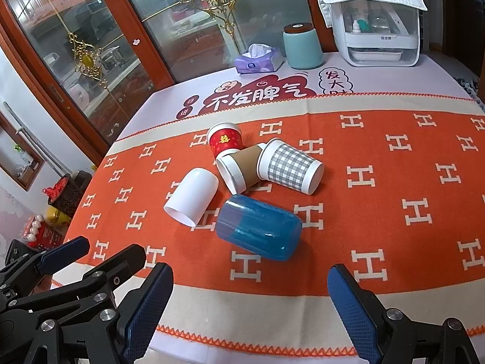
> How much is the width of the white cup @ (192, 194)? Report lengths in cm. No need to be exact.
7
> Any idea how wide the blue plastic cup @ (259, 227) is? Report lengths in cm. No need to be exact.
7
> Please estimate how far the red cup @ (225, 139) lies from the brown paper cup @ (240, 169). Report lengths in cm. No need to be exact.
9
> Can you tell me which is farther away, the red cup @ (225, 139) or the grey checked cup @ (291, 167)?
red cup
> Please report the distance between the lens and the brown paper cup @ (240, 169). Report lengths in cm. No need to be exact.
37
